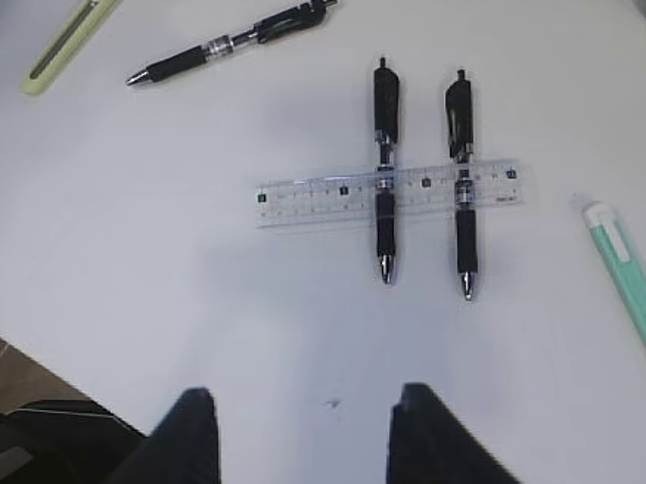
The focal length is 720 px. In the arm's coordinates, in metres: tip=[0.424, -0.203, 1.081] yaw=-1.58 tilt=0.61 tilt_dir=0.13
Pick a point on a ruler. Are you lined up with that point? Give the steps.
Ruler: at (313, 201)
Spot straight below the gripper: (339, 390)
Offset right in the image ≈ -0.014 m
Offset up in the image ≈ 0.114 m
Image right, in the arm's axes = (cos(yaw), sin(yaw)) = (cos(-1.58), sin(-1.58)) = (-0.009, -1.000)
Image up, in the arm's axes = (-sin(yaw), cos(yaw)) = (1.000, -0.009)
Move = offset right * image right + offset up * image up = -0.014 * (-0.009, -1.000) + 0.114 * (1.000, -0.009) = (0.114, 0.013) m
Target = tip + move = (0.424, -0.203) + (0.114, 0.013) = (0.538, -0.190) m
Length of the move = sqrt(0.114^2 + 0.013^2) = 0.115 m
Lined up (within 0.02 m)? 0.115 >= 0.02, so no
